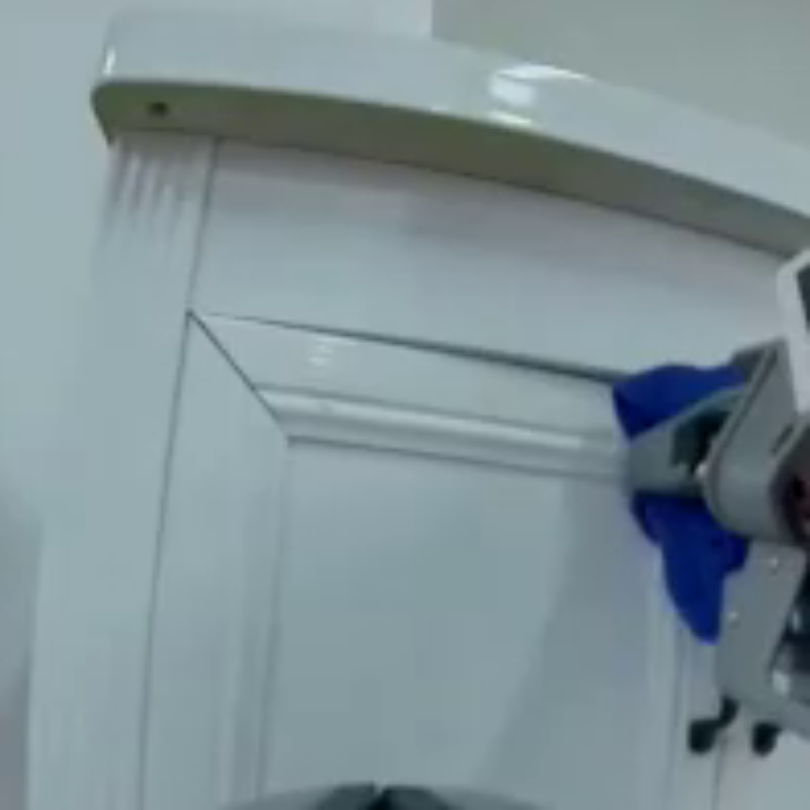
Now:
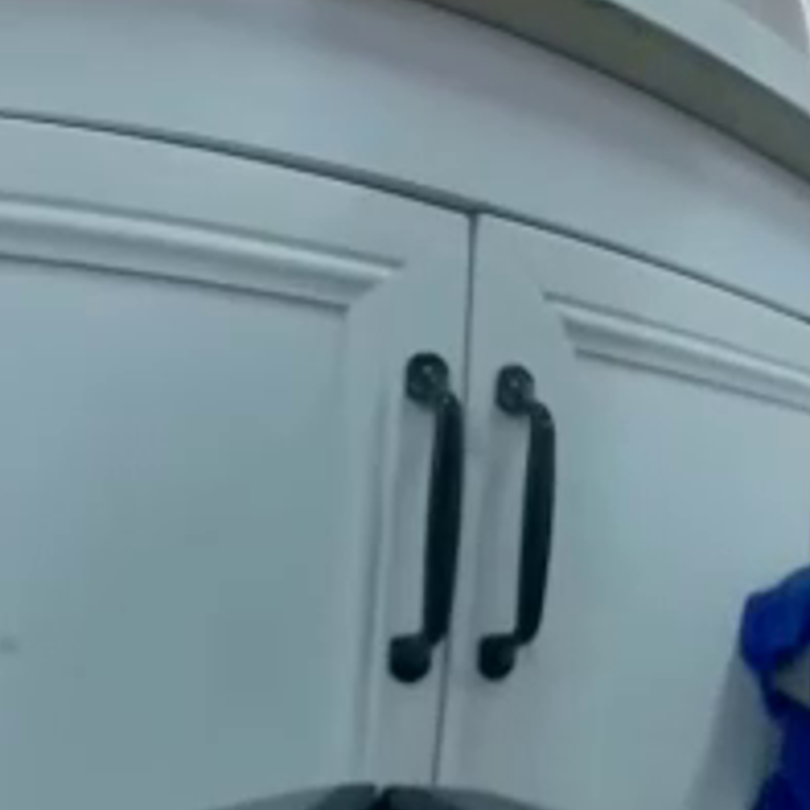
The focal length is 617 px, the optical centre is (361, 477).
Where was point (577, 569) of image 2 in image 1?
hidden
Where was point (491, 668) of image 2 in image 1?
[759, 746]
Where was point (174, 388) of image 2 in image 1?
[560, 551]
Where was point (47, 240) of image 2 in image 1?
[471, 444]
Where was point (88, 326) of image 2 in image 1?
[501, 508]
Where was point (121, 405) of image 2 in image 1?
[525, 564]
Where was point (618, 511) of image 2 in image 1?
out of view
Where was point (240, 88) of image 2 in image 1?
[590, 320]
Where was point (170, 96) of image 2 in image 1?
[544, 329]
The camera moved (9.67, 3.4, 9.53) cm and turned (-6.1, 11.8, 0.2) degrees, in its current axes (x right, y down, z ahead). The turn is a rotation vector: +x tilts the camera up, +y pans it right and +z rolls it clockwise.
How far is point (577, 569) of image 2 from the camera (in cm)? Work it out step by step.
Match in image 1: hidden, so can't triangulate
Depth ≈ 25.6 cm
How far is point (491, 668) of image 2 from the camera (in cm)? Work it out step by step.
Match in image 1: (759, 746)
Lens distortion: too large to triangulate
Depth ≈ 23.6 cm
